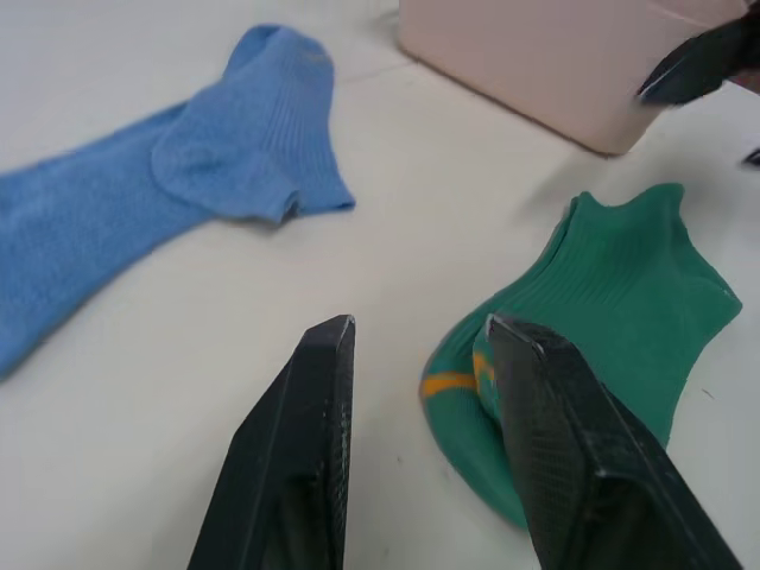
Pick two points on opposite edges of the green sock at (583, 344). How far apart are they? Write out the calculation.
Actual size ≈ 8.7 cm
Opposite edges: (516, 282), (670, 424)
Size in the image = sqrt((670 - 516)^2 + (424 - 282)^2) = 209 px
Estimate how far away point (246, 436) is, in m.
0.066
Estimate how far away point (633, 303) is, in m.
0.231
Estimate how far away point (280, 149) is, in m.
0.275
